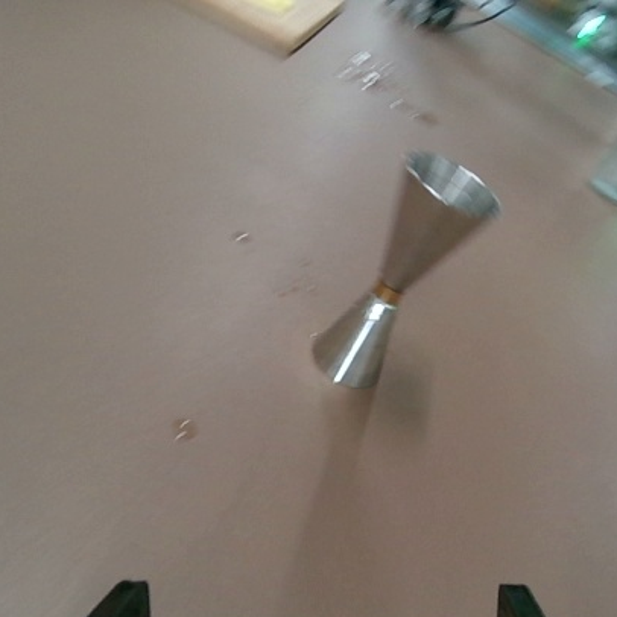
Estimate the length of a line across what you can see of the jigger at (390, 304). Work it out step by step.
Actual size ~ 12.2 cm
Opposite edges: (349, 386), (462, 166)
Apparent size = sqrt((462 - 349)**2 + (386 - 166)**2) = 247 px
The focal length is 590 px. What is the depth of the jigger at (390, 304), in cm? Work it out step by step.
Distance = focal length * actual size / apparent size = 590 * 12.2 / 247 = 29.1 cm
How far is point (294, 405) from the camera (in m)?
0.283
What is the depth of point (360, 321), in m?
0.304
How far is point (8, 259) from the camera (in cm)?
26.7
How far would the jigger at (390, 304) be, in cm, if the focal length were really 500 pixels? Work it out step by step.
Distance = focal length * actual size / apparent size = 500 * 12.2 / 247 = 24.7 cm
